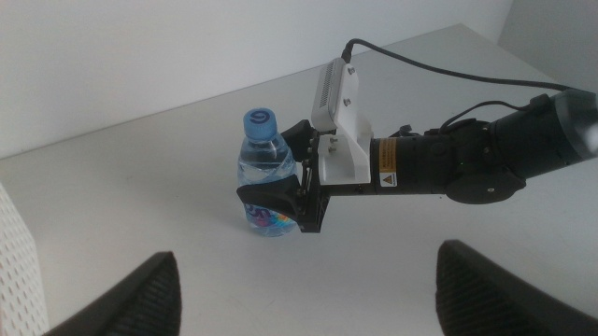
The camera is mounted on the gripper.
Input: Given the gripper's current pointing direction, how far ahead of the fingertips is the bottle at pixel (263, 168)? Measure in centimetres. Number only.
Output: 29.0
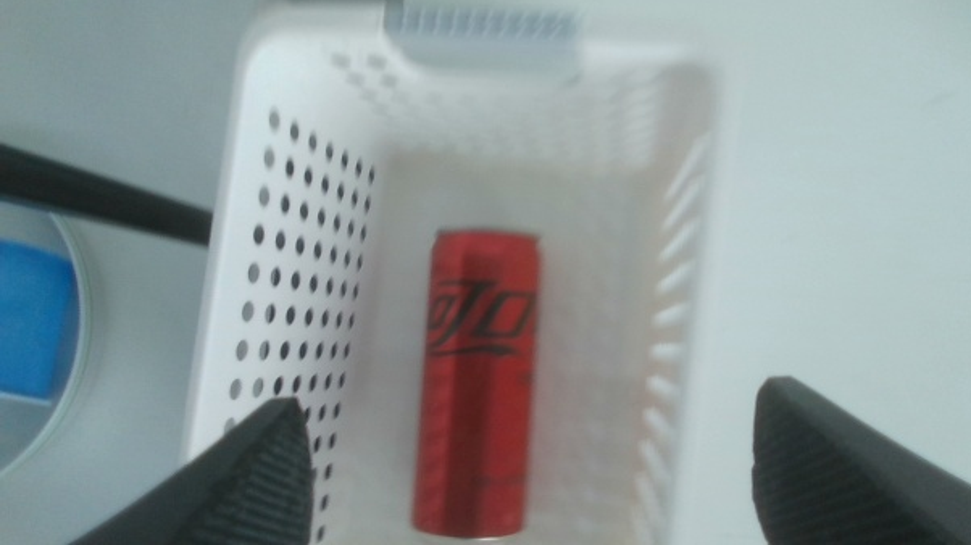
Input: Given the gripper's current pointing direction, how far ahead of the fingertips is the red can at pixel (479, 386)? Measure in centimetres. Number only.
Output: 17.5
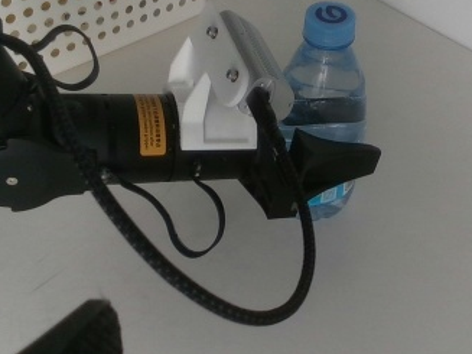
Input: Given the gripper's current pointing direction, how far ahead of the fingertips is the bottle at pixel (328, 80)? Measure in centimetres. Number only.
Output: 30.3
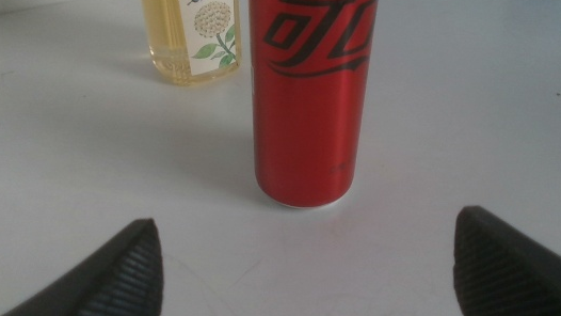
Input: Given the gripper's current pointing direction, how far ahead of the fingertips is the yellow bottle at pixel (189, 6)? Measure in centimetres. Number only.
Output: 22.3
